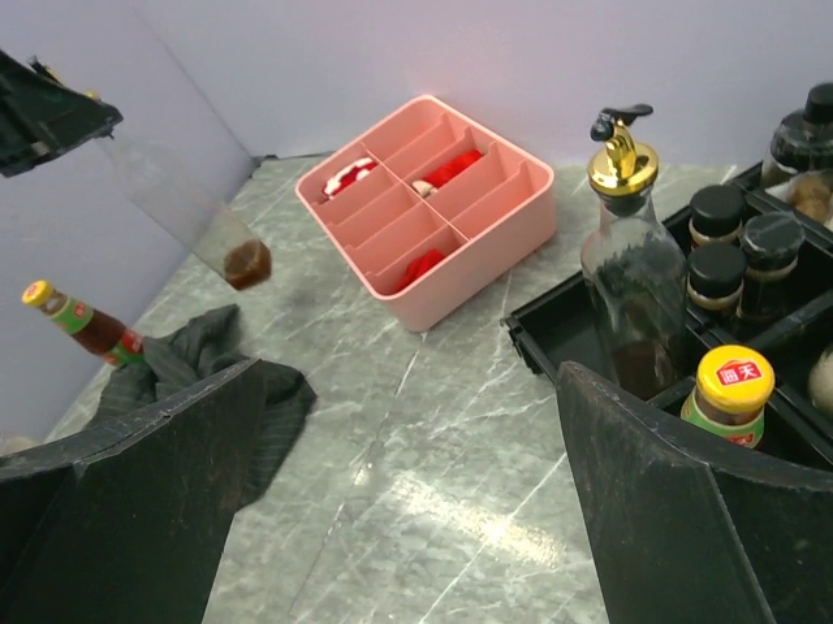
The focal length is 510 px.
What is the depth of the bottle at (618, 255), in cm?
30.3
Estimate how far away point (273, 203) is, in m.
0.87
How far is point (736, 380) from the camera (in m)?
0.25
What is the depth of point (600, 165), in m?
0.27
